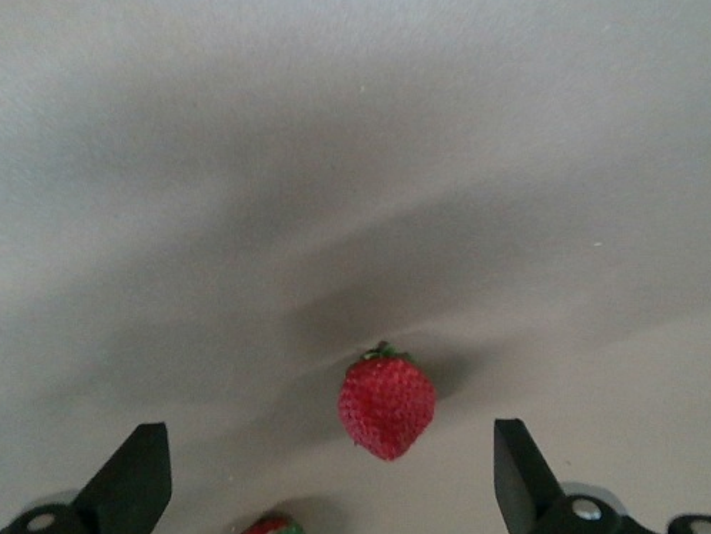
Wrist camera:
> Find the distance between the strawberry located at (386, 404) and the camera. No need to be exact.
0.18 m
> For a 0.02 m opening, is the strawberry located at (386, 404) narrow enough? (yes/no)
no
